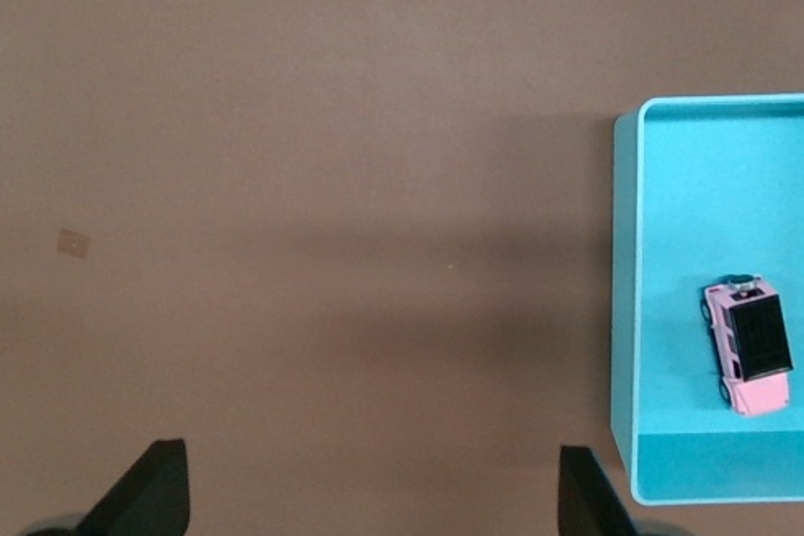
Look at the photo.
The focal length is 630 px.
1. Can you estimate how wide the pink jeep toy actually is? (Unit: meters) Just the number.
0.056
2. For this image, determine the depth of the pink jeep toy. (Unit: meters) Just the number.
0.524
